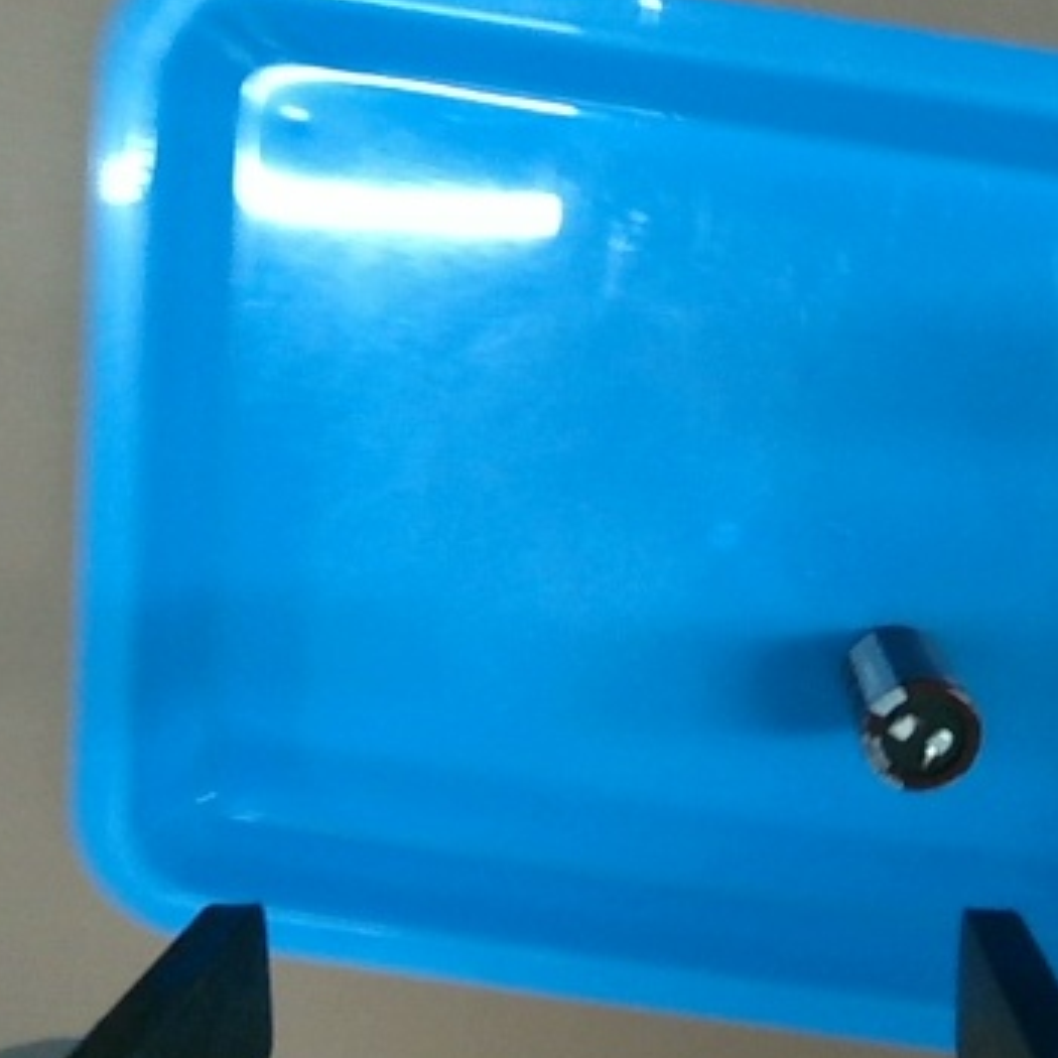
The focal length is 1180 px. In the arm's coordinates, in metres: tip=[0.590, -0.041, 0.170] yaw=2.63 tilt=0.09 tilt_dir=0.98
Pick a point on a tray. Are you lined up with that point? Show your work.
Tray: at (164, 403)
Where the gripper would land: (655, 643)
Gap right in the image ≈ -0.124 m
Gap up in the image ≈ 0.072 m
Image right, in the arm's axes = (cos(yaw), sin(yaw)) = (cos(2.63), sin(2.63)) = (-0.872, 0.490)
Image up, in the arm's axes = (-sin(yaw), cos(yaw)) = (-0.490, -0.872)
Move = gap right × image right + gap up × image up = -0.124 × (-0.872, 0.490) + 0.072 × (-0.490, -0.872) = (0.073, -0.124) m
Target = tip + move = (0.590, -0.041) + (0.073, -0.124) = (0.663, -0.165) m
Distance to move = √(0.073² + (-0.124)²) = 0.144 m
Lined up (within 0.02 m)? 0.144 ≥ 0.02, so no
